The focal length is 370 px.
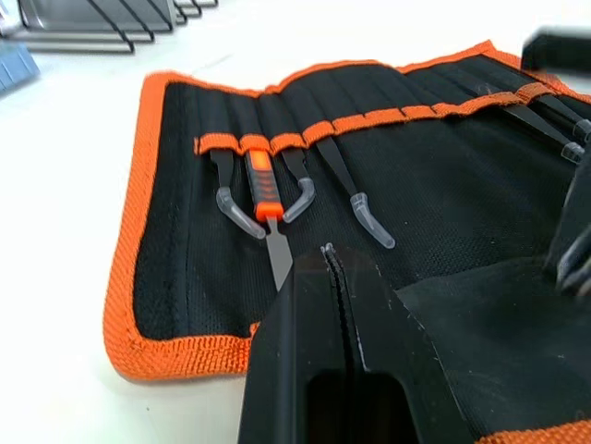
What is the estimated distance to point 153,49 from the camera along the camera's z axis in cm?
33.3

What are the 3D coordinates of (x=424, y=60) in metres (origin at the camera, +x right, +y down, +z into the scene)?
(0.087, -0.108, 0.244)

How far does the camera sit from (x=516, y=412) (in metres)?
0.078

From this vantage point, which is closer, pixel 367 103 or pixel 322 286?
pixel 322 286

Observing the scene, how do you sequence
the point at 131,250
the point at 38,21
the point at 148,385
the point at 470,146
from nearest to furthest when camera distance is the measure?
the point at 148,385, the point at 131,250, the point at 470,146, the point at 38,21

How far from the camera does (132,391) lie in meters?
0.092

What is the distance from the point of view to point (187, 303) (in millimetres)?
107

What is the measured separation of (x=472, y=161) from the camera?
15.2 centimetres

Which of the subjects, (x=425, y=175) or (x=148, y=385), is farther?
(x=425, y=175)

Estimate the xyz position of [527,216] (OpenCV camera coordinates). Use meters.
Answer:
(0.081, -0.001, 0.125)

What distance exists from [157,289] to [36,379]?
0.038 metres

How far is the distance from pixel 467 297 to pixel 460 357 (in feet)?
0.061

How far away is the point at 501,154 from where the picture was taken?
0.509 feet

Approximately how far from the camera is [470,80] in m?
0.201

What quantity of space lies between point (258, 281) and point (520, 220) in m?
0.092

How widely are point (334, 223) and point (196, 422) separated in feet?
0.250

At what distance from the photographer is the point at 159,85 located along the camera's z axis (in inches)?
7.81

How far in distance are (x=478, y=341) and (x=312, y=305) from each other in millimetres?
53

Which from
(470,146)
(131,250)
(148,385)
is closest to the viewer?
(148,385)

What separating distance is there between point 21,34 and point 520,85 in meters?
0.472

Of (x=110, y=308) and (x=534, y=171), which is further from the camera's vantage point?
(x=534, y=171)

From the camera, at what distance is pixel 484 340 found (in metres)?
0.093

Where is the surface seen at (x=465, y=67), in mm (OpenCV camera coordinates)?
(103, -92, 217)
